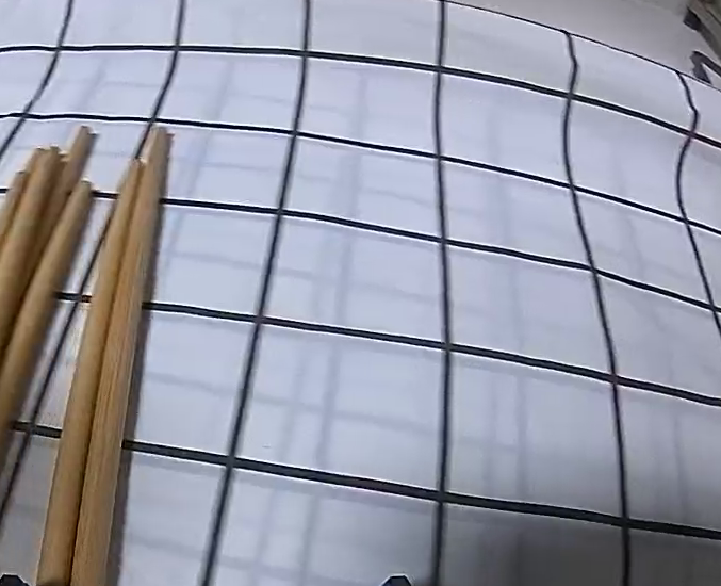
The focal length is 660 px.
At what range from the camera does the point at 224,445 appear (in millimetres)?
137

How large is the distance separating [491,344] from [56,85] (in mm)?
174

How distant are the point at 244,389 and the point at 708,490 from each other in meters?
0.123

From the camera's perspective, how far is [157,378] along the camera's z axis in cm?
14.5

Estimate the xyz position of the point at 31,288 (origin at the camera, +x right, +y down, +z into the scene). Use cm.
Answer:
(-8.3, -0.4, 15.3)

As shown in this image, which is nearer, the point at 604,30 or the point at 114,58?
the point at 114,58

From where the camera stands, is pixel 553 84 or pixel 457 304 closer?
pixel 457 304

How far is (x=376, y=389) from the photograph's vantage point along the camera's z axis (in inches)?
6.00

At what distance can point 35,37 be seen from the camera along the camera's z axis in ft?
0.733

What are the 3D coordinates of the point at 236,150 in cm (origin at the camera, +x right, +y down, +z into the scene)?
(-3.7, -4.5, 20.1)

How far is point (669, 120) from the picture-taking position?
21.6 centimetres

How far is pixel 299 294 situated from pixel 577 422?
7.7cm

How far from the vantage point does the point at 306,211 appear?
0.187 meters

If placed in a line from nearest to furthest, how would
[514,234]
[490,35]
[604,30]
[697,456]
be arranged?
[697,456], [514,234], [490,35], [604,30]

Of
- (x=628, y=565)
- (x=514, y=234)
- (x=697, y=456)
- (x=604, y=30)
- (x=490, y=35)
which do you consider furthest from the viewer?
(x=604, y=30)

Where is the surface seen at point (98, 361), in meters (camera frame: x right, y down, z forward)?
(-0.060, 0.015, 0.142)

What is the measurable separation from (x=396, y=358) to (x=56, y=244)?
0.094 m

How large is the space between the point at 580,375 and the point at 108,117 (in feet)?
0.546

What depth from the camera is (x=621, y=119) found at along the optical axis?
220 millimetres

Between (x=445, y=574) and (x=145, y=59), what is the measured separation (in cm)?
19.9

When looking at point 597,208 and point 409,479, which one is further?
point 597,208

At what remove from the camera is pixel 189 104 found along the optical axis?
0.213 meters

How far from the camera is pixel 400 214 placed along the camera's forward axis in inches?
7.58
